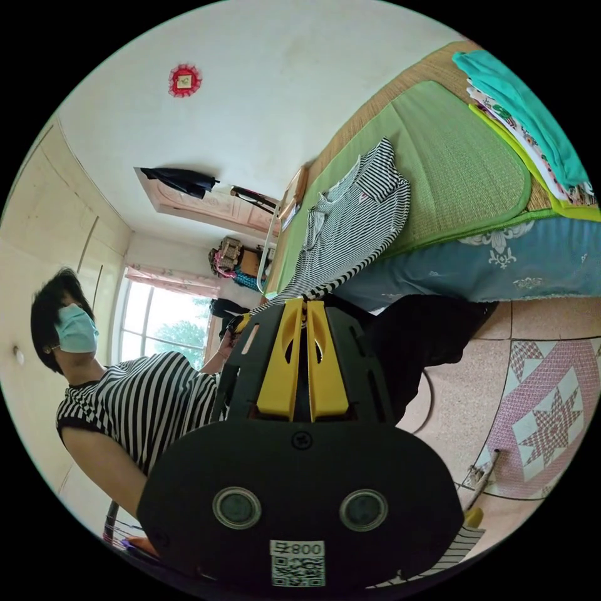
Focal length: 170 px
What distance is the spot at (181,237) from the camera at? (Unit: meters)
3.10 metres
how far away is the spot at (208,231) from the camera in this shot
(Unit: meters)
2.81 metres
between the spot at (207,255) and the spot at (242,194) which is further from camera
the spot at (207,255)
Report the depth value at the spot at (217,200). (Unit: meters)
2.04 metres
